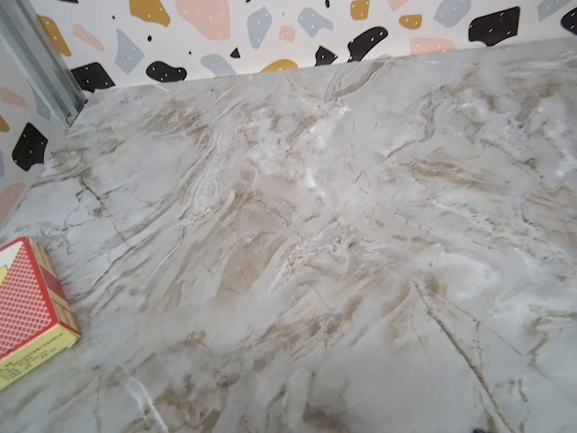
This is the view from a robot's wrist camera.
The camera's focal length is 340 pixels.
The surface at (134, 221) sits 0.28 m from the camera.
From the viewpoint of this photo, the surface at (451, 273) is 0.20 m away.
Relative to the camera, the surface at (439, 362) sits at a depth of 0.17 m.
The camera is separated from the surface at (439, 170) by 0.27 m.
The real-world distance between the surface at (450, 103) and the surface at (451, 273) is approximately 0.19 m.
